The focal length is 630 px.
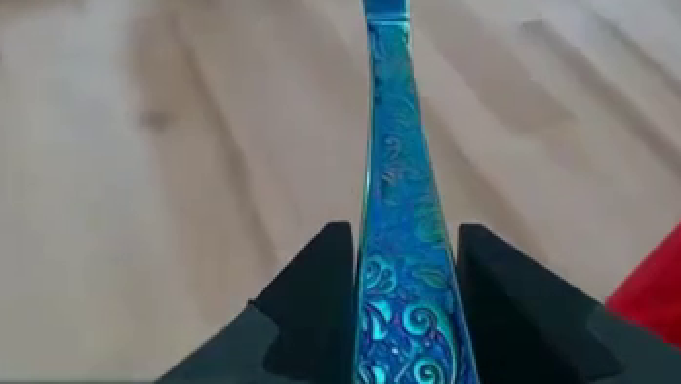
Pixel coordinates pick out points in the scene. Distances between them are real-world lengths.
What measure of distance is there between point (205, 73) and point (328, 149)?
0.079 meters

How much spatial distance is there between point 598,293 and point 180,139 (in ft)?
0.643

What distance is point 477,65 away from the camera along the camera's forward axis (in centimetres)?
35.8

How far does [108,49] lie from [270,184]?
12.3 cm

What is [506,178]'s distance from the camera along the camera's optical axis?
0.304 meters

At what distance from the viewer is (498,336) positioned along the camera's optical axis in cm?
8.5

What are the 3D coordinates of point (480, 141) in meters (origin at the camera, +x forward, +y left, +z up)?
(0.318, -0.071, 0.026)

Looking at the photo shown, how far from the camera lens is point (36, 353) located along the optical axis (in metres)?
0.223

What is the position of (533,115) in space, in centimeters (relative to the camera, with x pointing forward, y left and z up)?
(33.5, -10.3, 4.1)

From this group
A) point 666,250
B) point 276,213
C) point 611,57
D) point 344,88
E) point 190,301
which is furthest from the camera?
point 611,57

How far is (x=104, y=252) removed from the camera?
0.828 feet

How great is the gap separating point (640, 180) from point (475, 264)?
257mm

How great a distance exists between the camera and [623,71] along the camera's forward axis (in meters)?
0.370

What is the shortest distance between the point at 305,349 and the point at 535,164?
10.53 inches

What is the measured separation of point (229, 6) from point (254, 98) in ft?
0.263

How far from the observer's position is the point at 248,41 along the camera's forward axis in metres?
0.346

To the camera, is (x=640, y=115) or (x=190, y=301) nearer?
(x=190, y=301)

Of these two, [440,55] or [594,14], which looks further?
[594,14]

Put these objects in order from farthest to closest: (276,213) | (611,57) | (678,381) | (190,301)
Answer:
1. (611,57)
2. (276,213)
3. (190,301)
4. (678,381)

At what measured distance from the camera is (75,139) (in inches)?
11.31

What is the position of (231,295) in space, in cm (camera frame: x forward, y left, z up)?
(24.7, 4.2, -3.9)

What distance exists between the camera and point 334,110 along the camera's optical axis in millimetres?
320

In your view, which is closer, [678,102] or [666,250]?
[666,250]
